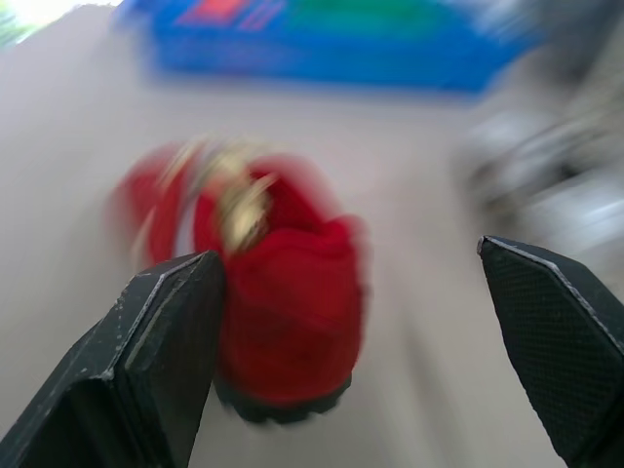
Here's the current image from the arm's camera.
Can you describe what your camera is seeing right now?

A blurry red item with gold-coloured details and a dark edge lies on a pale surface between two dark gripper fingers, with a blue object behind it and some whitish-grey shapes off to the right.

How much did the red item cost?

I can't tell its price from this picture.

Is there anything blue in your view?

Yes, there is a blue object near the top.

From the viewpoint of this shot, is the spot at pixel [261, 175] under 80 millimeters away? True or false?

false

